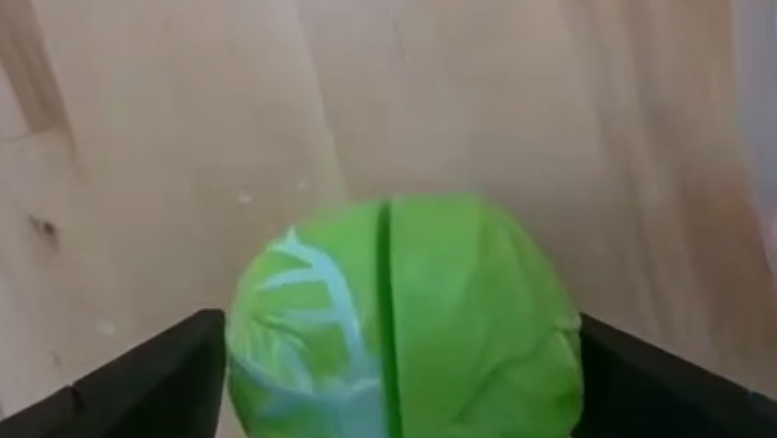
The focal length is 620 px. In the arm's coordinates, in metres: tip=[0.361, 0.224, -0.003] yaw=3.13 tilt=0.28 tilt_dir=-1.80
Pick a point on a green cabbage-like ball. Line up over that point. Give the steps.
Green cabbage-like ball: pixel (400, 364)
Spot straight below the gripper: (405, 344)
Gap right in the image ~ -0.005 m
Gap up in the image ~ 0.006 m, ignoring height (the point only appears below the landing spot because of the viewpoint)
Image right, in the arm's axes = (cos(yaw), sin(yaw)) = (cos(3.13), sin(3.13)) = (-1.000, 0.012)
Image up, in the arm's axes = (-sin(yaw), cos(yaw)) = (-0.012, -1.000)
Move = gap right * image right + gap up * image up = -0.005 * (-1.000, 0.012) + 0.006 * (-0.012, -1.000) = (0.005, -0.006) m
Goal = tip + move = (0.361, 0.224) + (0.005, -0.006) = (0.366, 0.218) m
Length of the move = sqrt(0.005**2 + (-0.006)**2) = 0.008 m
Already lined up (within 0.02 m)? 0.008 < 0.02, so yes
